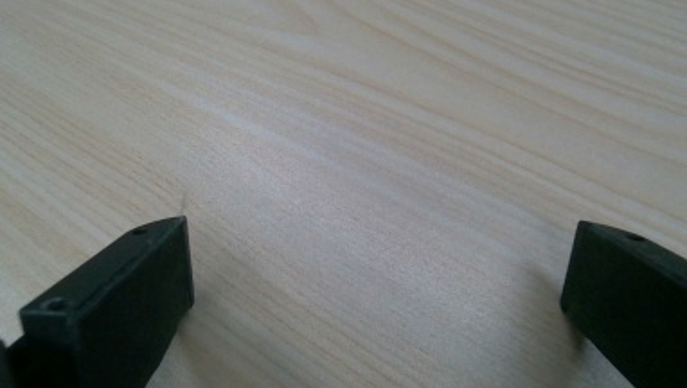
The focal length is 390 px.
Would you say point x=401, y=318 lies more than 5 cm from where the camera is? Yes.
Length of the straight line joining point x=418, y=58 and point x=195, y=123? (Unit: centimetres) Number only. 7.9
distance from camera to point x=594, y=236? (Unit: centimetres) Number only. 7.6
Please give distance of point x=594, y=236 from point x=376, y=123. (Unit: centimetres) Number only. 6.9
